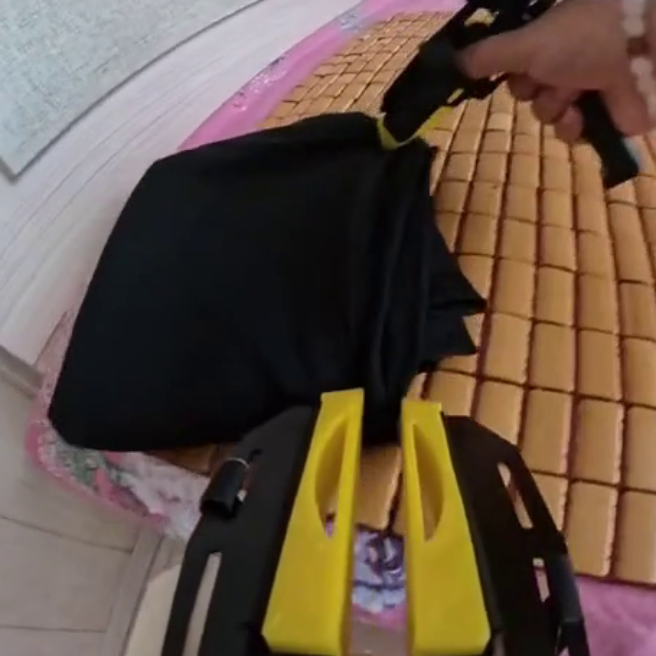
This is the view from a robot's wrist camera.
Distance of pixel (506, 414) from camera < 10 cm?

No.

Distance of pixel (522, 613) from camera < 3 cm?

No.

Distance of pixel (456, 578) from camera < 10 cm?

Yes.

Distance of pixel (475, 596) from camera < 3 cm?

No.

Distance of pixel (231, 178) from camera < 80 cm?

Yes.

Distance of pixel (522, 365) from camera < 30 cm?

Yes.

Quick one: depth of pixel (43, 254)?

39.3 cm.

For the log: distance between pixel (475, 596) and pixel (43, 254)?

49.5 cm.

